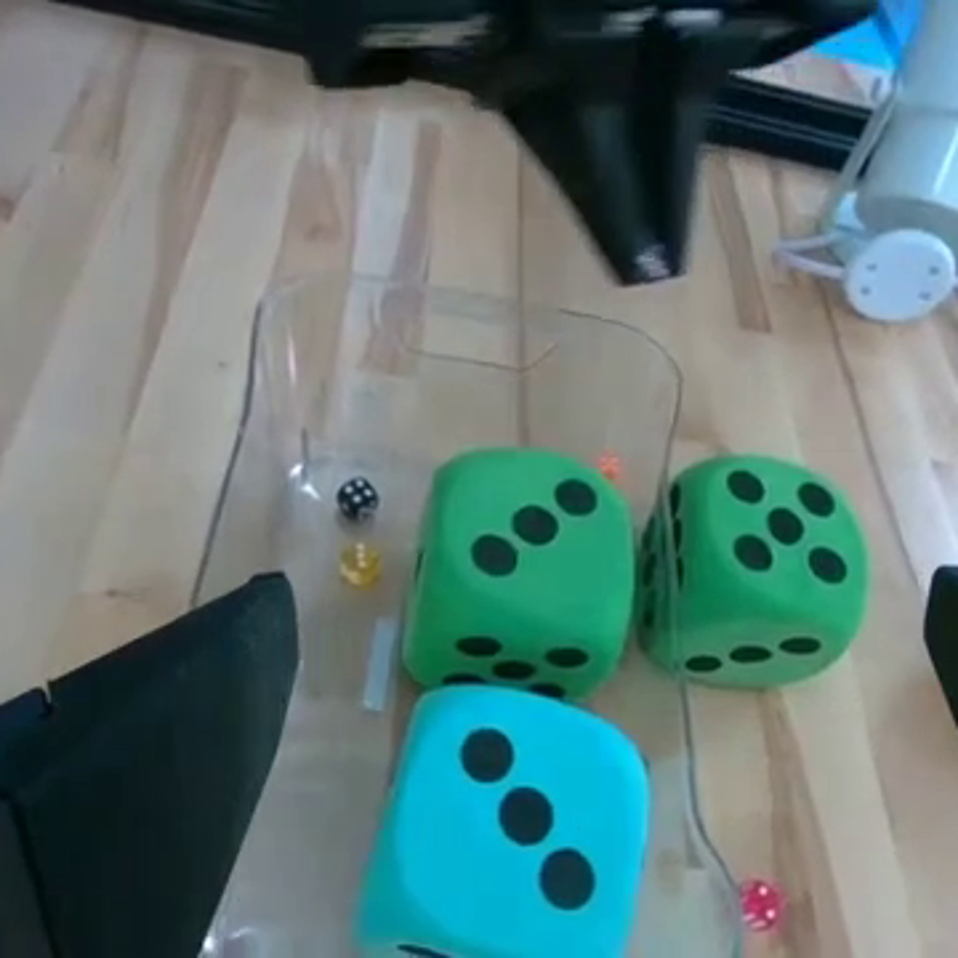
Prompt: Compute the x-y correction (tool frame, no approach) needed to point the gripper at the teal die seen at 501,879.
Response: Left: 26 millimeters, down: 140 millimeters

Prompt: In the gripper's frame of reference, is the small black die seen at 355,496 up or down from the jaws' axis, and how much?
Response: Down: 90 millimeters

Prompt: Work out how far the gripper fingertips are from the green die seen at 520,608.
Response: 196 millimeters

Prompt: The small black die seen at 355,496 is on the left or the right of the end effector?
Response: Left

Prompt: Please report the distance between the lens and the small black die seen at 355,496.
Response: 392 millimeters

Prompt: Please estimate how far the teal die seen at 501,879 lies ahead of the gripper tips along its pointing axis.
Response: 97 millimeters

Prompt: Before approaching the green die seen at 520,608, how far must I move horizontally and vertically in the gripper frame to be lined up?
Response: Left: 22 millimeters, down: 93 millimeters

